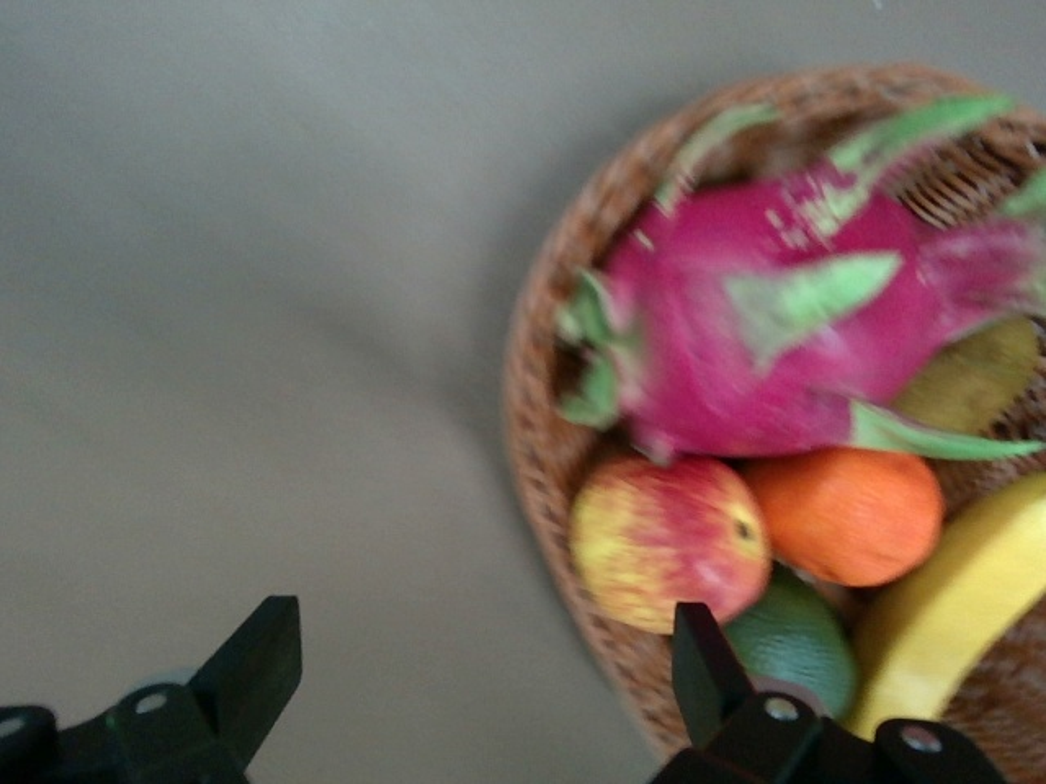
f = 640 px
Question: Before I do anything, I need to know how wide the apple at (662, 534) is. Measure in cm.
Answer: 7.5 centimetres or so.

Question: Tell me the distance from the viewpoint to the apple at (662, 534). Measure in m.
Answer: That's 0.222 metres.

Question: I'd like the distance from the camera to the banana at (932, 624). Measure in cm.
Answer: Depth: 27.3 centimetres.

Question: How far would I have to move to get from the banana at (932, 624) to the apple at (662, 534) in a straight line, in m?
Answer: ~0.147 metres

